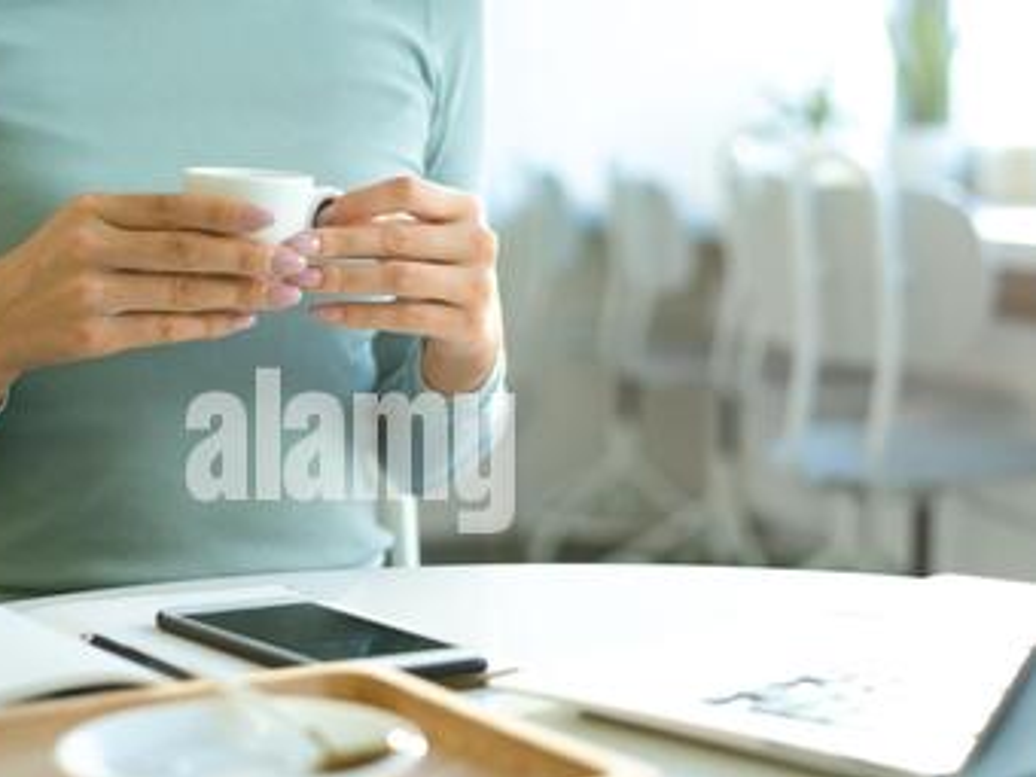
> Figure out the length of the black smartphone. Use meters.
0.14 m
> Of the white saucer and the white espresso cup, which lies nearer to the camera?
The white saucer
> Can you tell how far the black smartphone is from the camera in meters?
1.40 m
